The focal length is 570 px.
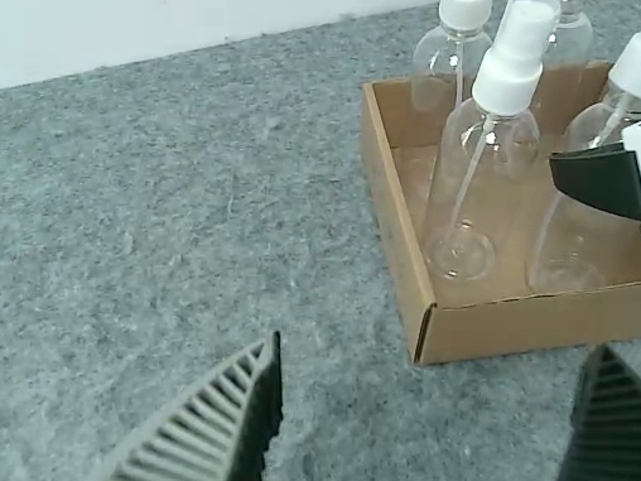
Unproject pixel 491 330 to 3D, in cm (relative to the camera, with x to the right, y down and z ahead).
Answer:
(8.1, 4.2, 26.5)

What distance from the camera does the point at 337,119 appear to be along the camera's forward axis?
41.4 centimetres

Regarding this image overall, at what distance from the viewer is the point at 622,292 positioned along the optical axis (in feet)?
0.845

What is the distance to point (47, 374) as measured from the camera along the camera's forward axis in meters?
0.297

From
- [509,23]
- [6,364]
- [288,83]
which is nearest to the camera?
[509,23]

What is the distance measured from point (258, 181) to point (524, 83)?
0.647 feet

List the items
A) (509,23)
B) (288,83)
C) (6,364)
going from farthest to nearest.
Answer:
(288,83), (6,364), (509,23)

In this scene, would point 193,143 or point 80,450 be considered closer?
point 80,450

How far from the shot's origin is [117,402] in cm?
28.3

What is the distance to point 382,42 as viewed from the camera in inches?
18.32

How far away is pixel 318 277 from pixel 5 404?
17.0 centimetres

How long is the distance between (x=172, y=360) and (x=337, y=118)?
0.697 feet

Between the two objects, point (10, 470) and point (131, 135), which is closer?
point (10, 470)

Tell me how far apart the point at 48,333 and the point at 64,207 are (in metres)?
0.090

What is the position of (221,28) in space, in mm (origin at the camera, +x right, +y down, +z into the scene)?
(-82, -176, 483)

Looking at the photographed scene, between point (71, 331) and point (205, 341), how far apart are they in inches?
2.93

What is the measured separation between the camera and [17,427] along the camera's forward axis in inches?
11.05

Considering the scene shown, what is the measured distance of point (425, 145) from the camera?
0.381 m

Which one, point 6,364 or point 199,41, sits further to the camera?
point 199,41

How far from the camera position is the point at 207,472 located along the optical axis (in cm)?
8.8

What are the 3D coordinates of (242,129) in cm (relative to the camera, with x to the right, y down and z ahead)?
(-5.5, -7.9, 41.2)

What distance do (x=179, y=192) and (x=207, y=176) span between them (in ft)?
0.072

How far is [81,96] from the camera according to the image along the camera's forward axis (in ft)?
1.431
